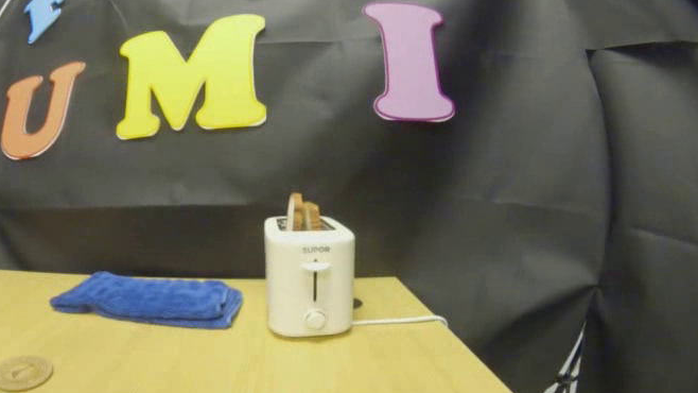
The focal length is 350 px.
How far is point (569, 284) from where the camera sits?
67.1cm

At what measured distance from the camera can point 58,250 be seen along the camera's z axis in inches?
25.80

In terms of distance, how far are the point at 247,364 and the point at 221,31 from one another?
735 millimetres

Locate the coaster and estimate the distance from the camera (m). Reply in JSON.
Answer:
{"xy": [23, 372], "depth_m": 0.233}

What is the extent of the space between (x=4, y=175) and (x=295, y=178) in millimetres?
852

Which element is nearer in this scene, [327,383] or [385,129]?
[327,383]

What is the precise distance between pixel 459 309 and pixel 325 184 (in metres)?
0.406

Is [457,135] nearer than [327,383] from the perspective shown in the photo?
No

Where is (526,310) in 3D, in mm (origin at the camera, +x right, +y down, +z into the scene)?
(412, 252, 678)

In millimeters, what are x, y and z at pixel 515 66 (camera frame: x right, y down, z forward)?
(367, -337, 652)

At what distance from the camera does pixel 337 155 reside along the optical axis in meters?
0.665

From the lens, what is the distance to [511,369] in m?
0.691

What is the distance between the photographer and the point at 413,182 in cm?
67.4

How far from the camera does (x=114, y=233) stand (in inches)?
25.96

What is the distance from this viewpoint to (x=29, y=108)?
65.7cm

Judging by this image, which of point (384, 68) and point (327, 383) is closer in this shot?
point (327, 383)

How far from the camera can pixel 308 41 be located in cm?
65.8

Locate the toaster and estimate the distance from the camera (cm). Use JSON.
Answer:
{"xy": [309, 275], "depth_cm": 44.5}

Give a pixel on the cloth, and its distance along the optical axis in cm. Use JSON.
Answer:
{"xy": [150, 298], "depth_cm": 51.3}

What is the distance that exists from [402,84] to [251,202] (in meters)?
0.390
